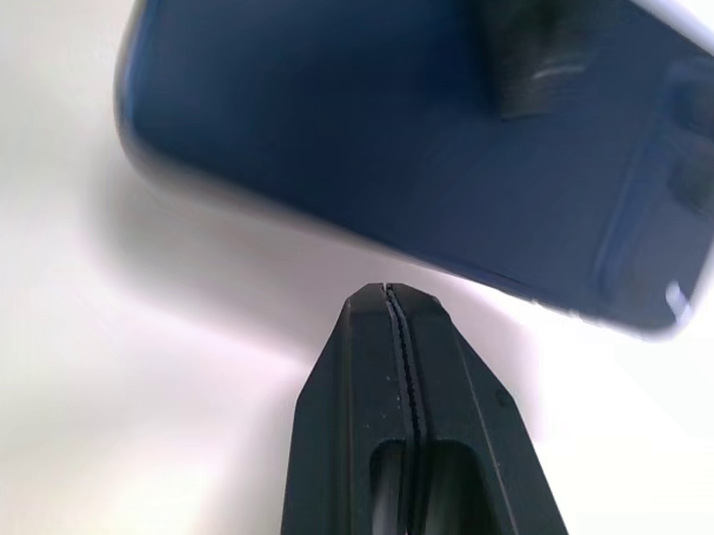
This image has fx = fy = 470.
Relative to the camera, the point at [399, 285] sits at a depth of 8.7 cm.
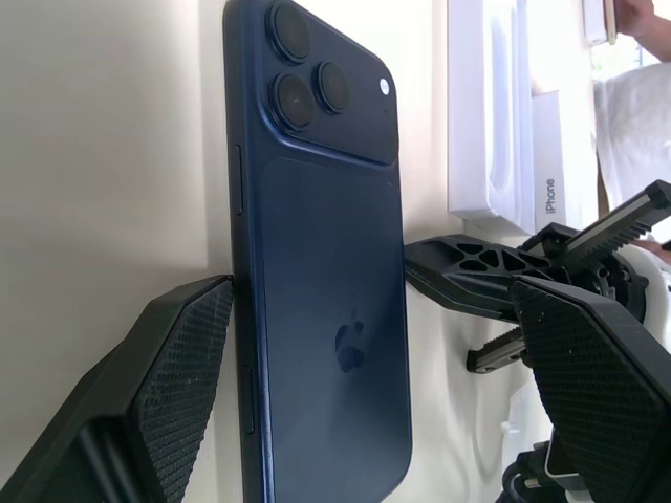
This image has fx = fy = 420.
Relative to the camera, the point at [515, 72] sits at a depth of 26.7 cm.
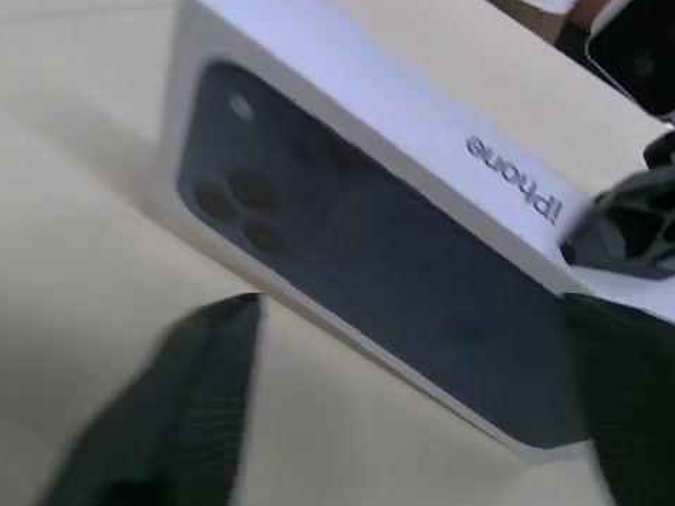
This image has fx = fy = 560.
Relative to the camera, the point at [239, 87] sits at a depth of 14.6 cm.
